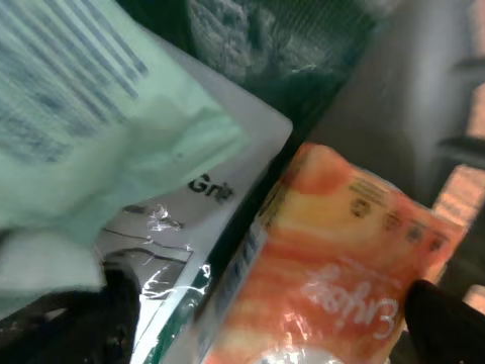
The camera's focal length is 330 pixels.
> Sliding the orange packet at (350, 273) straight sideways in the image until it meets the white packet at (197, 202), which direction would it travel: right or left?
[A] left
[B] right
[A]
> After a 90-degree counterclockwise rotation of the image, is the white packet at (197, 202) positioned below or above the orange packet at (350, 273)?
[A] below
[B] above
[A]
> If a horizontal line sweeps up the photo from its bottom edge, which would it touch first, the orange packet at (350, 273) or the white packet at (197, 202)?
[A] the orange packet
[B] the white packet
[A]
